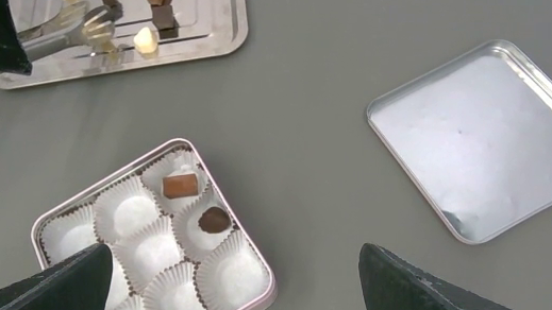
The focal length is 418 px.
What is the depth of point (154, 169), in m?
0.432
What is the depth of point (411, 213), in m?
0.412
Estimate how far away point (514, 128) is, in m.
0.432
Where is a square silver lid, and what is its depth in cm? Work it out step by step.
Pixel: (479, 140)
Endpoints: (446, 63), (530, 215)
Span in the image = sqrt((530 - 446)^2 + (215 - 63)^2) = 174 px
Physical span: about 19.0 cm
Distance from the camera = focal length * physical span / span in the image = 418 * 19.0 / 174 = 45.6 cm
